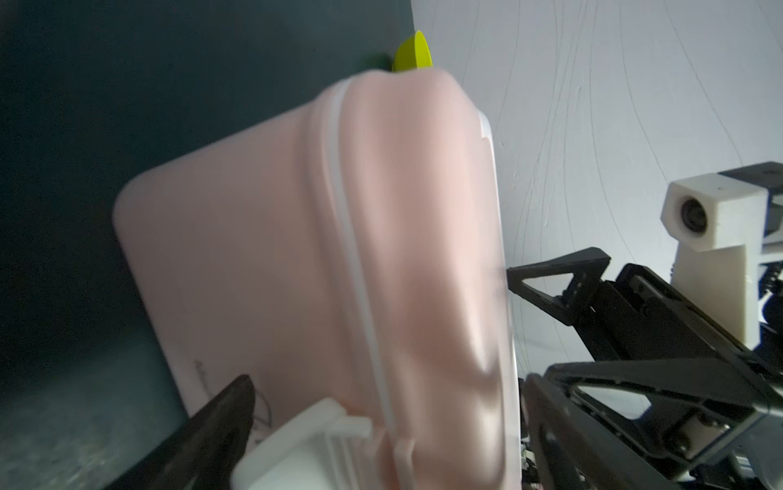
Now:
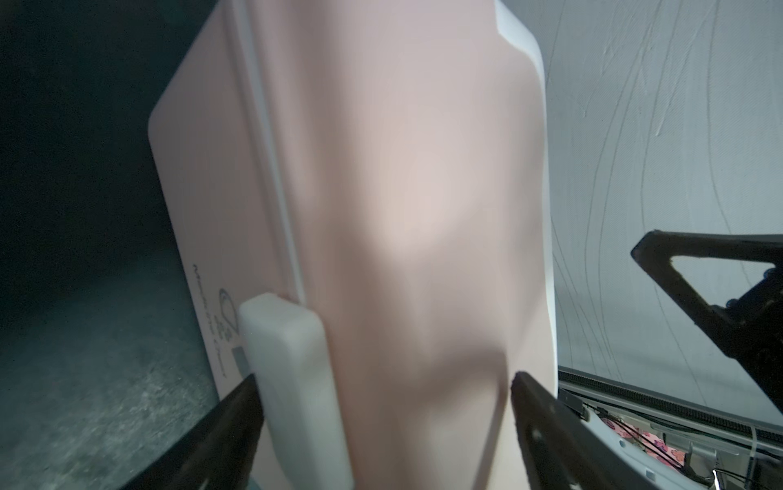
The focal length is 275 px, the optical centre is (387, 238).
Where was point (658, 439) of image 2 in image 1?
hidden
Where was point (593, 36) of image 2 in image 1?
[507, 166]
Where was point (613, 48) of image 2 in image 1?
[518, 175]
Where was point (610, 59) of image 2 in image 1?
[517, 180]
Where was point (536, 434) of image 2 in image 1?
on the gripper
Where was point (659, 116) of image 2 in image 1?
[545, 215]
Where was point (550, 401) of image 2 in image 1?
on the gripper
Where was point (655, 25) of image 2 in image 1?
[537, 167]
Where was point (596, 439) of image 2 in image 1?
on the gripper
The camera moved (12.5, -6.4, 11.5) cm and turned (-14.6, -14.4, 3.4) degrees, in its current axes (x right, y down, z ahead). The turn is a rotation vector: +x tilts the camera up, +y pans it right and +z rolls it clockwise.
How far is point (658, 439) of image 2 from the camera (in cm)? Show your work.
Match in image 1: hidden, so can't triangulate
Depth ≈ 48.5 cm
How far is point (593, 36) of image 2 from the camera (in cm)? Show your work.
Match in image 1: (507, 166)
Lens distortion: small, but non-square pixels can throw off triangulation
Depth ≈ 36.0 cm
